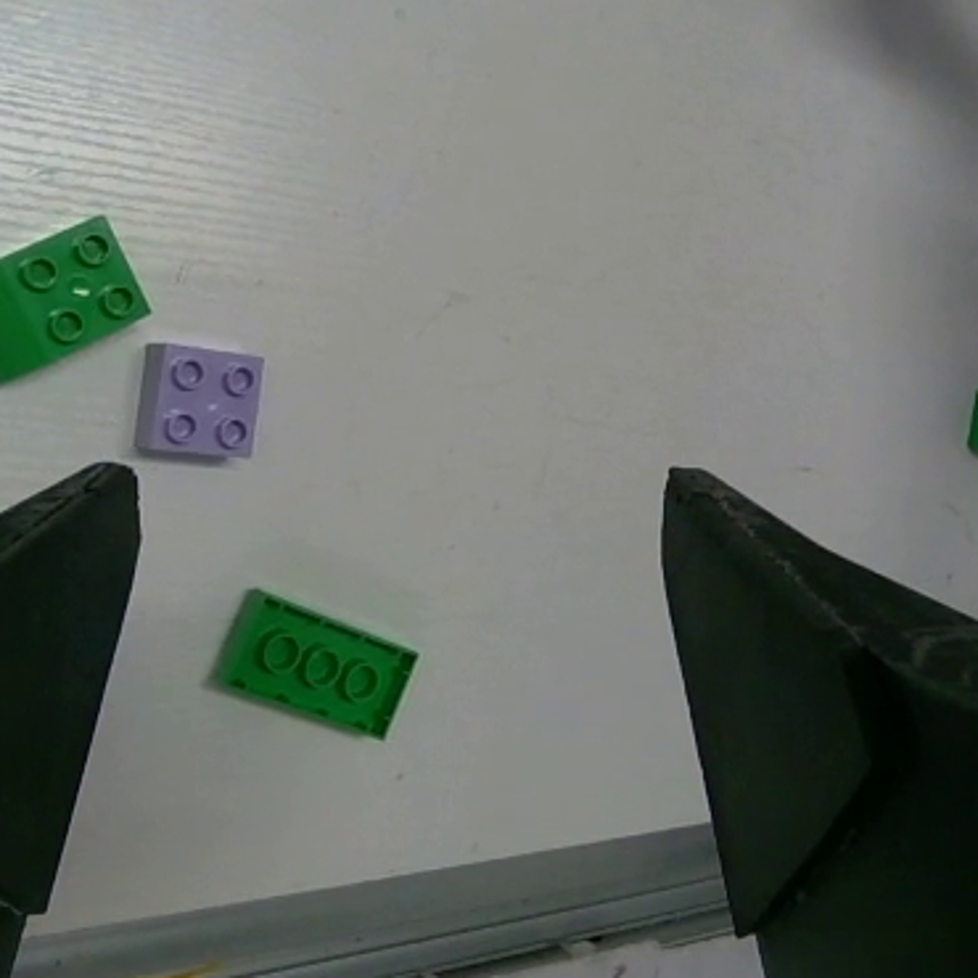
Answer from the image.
1. Once the picture is given a quarter turn to the right, is the square dark green brick @ [43, 302] positioned higher or lower than the light purple brick @ [196, 389]?
higher
2. If this photo were flipped top-to-bottom, on which side would the light purple brick @ [196, 389] appear, right or left?
left
